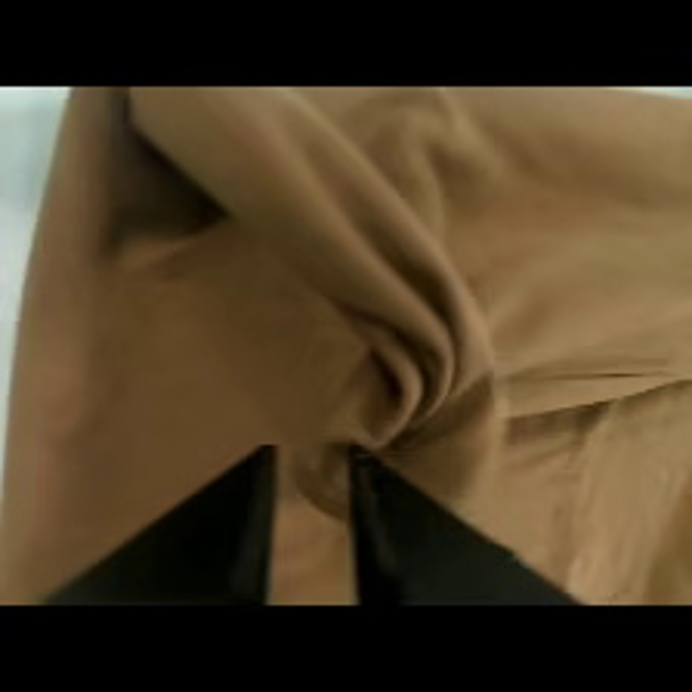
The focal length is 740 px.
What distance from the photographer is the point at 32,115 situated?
198 mm

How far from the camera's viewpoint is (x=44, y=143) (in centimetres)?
20.1

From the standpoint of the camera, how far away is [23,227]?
20.3cm

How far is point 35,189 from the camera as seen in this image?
0.664ft

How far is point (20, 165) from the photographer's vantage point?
0.651 feet

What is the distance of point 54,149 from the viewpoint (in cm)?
20.0
